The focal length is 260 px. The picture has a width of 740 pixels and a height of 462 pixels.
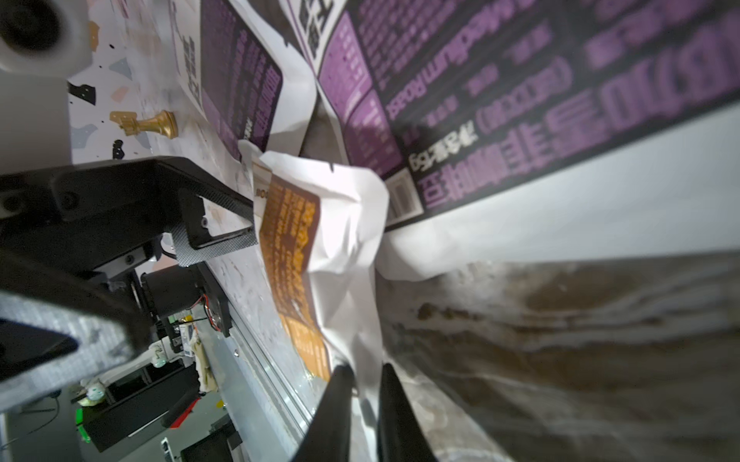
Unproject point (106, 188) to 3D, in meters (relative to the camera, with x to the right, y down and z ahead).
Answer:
(-0.136, -0.020, 0.137)

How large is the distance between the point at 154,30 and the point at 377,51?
315 mm

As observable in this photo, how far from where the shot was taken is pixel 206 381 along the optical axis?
738mm

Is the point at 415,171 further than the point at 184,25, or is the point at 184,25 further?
the point at 184,25

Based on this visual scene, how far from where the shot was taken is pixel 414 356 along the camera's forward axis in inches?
3.93

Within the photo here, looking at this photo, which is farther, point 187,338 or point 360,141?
point 187,338

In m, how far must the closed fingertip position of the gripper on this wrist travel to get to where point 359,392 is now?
0.012

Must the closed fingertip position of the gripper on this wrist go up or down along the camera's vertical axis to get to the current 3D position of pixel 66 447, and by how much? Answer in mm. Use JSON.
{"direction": "down", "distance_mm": 507}

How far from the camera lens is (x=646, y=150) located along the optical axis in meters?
0.037

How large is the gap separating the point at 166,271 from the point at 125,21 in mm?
321

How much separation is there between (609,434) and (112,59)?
726 millimetres

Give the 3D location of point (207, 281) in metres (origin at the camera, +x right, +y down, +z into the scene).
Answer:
(-0.207, 0.064, 0.342)

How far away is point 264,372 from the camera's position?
0.281m

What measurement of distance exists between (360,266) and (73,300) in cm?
8.3

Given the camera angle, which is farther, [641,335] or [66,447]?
[66,447]

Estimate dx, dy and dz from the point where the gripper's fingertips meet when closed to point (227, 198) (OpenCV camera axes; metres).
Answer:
(-0.086, -0.069, 0.066)

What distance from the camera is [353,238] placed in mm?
75

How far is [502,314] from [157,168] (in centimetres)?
19.5

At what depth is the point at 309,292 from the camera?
3.43 inches

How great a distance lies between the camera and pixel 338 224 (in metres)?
0.075

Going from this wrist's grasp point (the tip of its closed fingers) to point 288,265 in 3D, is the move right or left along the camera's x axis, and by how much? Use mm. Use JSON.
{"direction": "left", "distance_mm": 28}

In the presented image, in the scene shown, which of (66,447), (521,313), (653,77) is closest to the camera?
(653,77)

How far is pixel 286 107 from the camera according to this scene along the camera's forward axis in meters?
0.106

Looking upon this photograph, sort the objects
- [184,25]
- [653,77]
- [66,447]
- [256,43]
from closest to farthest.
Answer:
[653,77] < [256,43] < [184,25] < [66,447]

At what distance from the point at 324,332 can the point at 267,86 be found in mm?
94

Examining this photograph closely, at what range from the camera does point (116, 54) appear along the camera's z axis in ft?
1.520

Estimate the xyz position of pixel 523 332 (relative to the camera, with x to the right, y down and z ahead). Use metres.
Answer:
(0.041, 0.025, 0.067)
